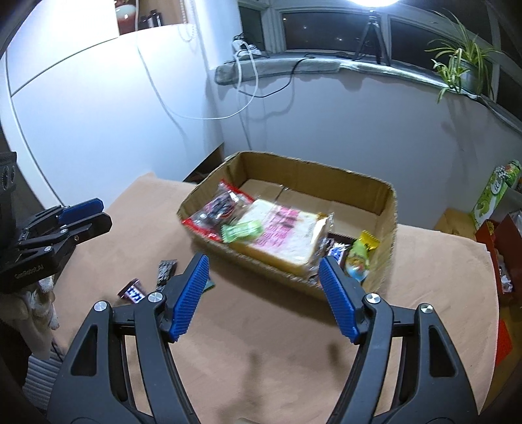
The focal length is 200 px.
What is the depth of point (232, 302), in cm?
22.2
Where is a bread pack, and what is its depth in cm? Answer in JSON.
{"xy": [280, 233], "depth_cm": 23.2}
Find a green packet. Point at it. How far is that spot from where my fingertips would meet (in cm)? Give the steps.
Where the fingertips would meet: pixel (264, 261), depth ≈ 12.9 cm
Green packet: pixel (243, 230), depth ≈ 23.5 cm
Ahead = object depth − fingertip depth = 23.5 − 12.9 = 10.6 cm
Right of the fingertips ≈ -2.4 cm
Down from the fingertips ≈ -0.8 cm
Total distance = √(ahead² + right² + down²) = √(10.6² + (-2.4)² + (-0.8)²) = 10.9 cm
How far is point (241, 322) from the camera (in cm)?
20.3
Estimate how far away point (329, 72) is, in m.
0.466
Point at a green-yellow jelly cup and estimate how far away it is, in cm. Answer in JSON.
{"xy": [359, 257], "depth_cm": 20.5}
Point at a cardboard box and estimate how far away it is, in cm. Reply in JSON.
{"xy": [390, 208], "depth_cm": 22.9}
